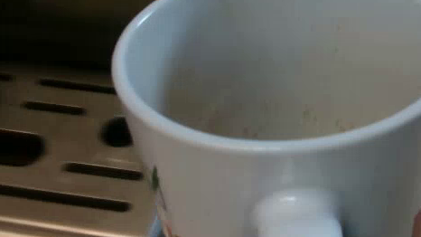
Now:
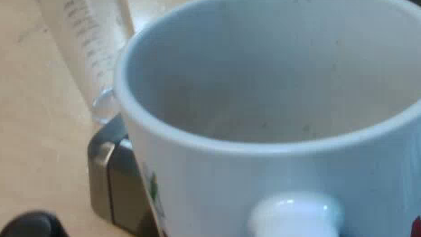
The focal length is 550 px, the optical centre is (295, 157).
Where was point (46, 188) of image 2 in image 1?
out of view
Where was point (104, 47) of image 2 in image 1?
out of view
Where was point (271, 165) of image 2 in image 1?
moved
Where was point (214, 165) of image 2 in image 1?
moved
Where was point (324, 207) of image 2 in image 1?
moved
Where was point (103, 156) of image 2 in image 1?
out of view
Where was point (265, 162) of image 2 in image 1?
moved
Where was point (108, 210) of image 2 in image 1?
out of view
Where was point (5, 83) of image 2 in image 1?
out of view
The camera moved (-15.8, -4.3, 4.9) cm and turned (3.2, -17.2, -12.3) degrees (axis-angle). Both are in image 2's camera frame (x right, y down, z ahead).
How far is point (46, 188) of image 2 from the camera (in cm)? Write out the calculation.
Same point in image 1: out of view, so can't triangulate
Estimated depth ≈ 32.6 cm
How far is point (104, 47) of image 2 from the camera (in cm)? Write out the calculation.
Same point in image 1: out of view, so can't triangulate
Estimated depth ≈ 32.4 cm
